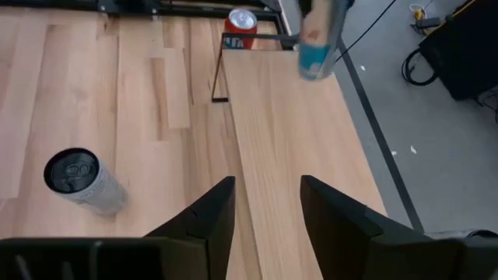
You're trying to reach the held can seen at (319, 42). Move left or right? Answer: right
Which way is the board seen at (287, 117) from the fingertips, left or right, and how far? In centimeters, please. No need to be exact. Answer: right 5 centimeters
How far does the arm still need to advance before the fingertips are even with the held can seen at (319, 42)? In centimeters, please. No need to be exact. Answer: around 25 centimeters
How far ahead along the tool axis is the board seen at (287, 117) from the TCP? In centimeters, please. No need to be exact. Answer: around 28 centimeters
